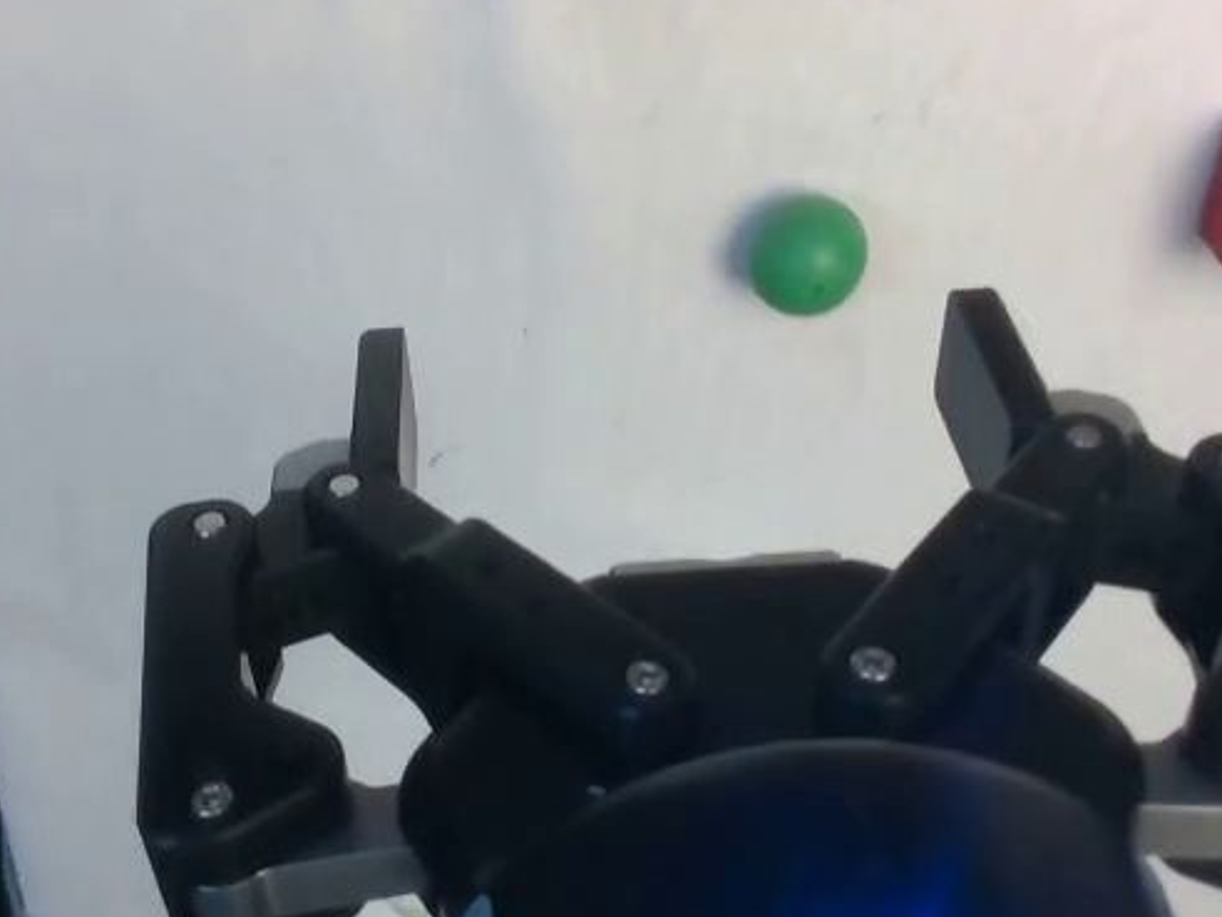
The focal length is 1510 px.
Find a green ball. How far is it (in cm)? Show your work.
Location: (805, 249)
Endpoints: (783, 312), (835, 199)
Span in the image = √((835 − 783)² + (312 − 199)²) = 124 px
True span ≈ 4.3 cm
Distance = focal length × true span / span in the image = 1510 × 4.3 / 124 = 52.4 cm
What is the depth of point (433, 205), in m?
0.57
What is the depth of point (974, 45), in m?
0.53
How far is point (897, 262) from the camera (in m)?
0.58
